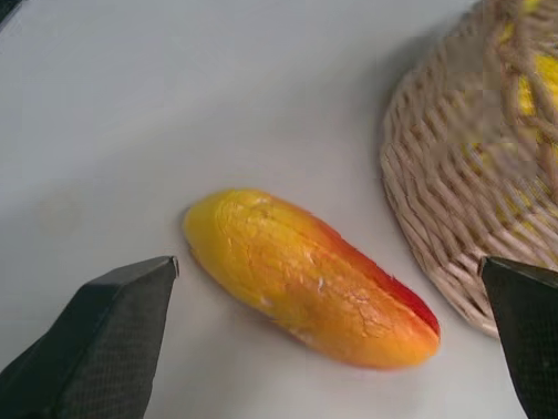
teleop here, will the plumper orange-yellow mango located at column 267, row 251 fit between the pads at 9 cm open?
yes

